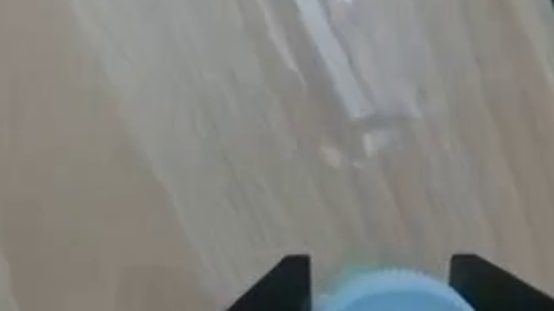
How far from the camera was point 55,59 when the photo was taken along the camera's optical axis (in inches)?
5.28

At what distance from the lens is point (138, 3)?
135 mm

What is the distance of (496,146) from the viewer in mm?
141

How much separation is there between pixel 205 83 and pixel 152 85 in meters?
0.011

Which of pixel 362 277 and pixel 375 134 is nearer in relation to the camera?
pixel 362 277

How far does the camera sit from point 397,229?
140 millimetres

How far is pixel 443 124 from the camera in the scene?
0.140 m

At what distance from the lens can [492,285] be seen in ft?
0.310

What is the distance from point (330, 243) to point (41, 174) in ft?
0.199

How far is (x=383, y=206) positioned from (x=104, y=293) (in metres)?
0.061

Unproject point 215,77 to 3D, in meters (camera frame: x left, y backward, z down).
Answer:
(0.012, -0.136, -0.016)

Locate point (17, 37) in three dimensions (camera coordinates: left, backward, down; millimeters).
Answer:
(51, -133, -23)

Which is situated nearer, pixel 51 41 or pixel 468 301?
pixel 468 301

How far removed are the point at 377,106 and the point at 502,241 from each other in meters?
0.041

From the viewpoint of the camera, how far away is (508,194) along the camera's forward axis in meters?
0.141

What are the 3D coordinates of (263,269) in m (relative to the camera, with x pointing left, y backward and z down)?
(0.003, -0.139, 0.024)

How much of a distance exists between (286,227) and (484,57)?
0.182 feet

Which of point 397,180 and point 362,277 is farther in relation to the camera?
point 397,180

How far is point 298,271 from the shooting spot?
0.104 metres

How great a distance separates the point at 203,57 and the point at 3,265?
0.191ft

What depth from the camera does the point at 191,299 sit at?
5.43 inches
